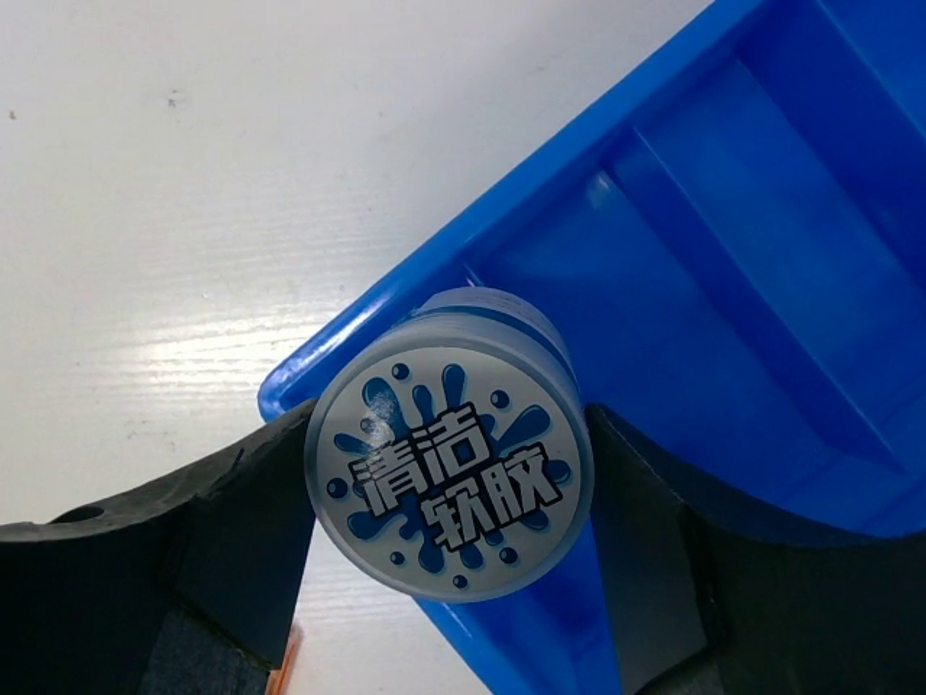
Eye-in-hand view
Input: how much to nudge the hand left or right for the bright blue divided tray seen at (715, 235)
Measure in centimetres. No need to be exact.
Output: right: 10
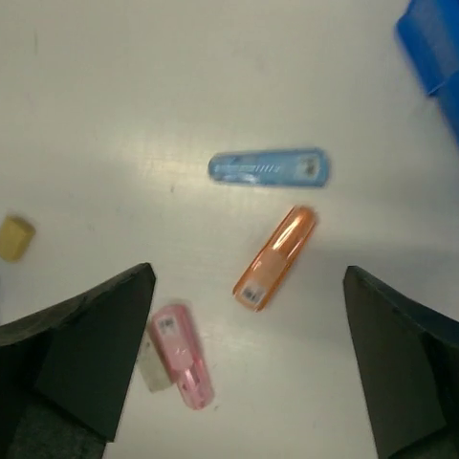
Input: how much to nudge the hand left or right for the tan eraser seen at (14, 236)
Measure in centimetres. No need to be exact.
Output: left: 20
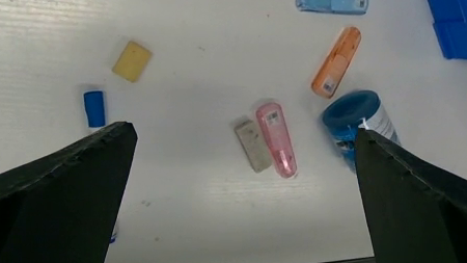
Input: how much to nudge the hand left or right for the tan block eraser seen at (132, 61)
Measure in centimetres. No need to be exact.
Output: left: 11
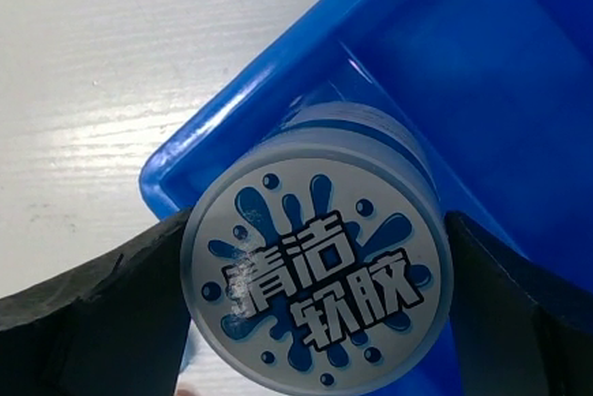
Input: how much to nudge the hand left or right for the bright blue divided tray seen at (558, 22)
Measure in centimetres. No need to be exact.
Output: right: 11
